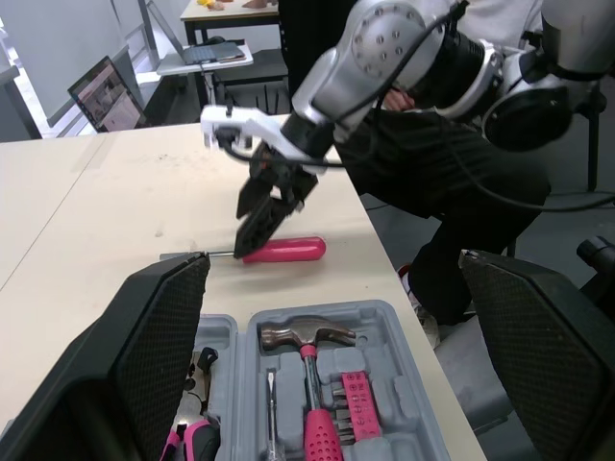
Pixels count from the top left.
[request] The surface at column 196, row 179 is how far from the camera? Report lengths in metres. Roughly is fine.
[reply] 0.55 m.
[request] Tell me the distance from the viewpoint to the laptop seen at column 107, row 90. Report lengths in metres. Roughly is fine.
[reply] 1.09 m.
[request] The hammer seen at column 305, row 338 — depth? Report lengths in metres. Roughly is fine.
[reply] 0.30 m.
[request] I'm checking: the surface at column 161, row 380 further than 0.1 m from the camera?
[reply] No.
